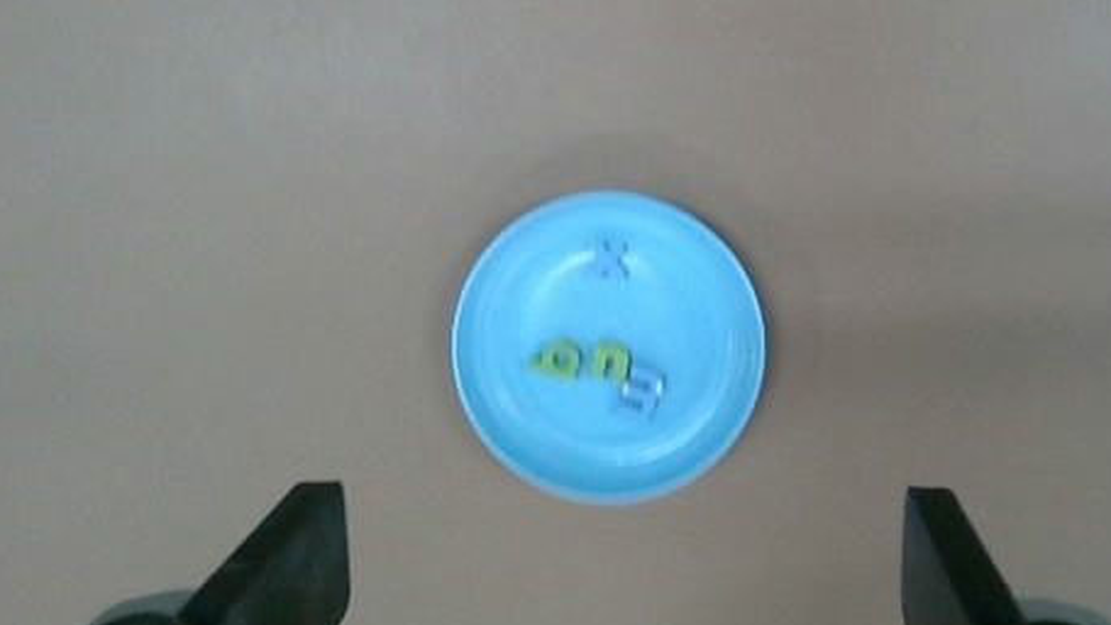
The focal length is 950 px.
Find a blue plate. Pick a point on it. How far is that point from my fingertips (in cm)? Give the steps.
Where the fingertips would meet: pixel (624, 541), depth ≈ 16.4 cm
Blue plate: pixel (704, 291), depth ≈ 62.1 cm
Ahead = object depth - fingertip depth = 62.1 - 16.4 = 45.7 cm
Right of the fingertips ≈ 2.4 cm
Down from the fingertips ≈ 0.8 cm
Total distance = √(ahead² + right² + down²) = √(45.7² + 2.4² + 0.8²) = 45.8 cm
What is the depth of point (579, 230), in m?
0.614
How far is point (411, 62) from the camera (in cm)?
61.5
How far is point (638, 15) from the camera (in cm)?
61.5
